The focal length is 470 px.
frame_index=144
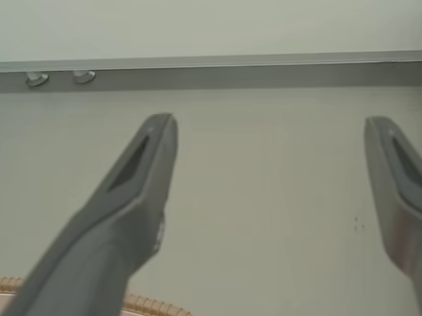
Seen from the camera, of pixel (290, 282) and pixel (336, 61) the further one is pixel (336, 61).
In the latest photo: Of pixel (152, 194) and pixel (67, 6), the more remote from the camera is pixel (67, 6).
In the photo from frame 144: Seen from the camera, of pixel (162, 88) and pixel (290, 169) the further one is pixel (162, 88).
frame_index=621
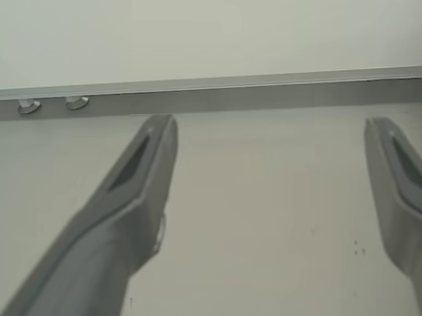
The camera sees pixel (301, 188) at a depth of six hundred four millimetres.
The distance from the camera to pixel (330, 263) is five hundred twenty-two millimetres.
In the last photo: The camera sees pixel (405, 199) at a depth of eighty-four millimetres.
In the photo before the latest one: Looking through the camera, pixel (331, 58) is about six hundred sixty-five millimetres away.
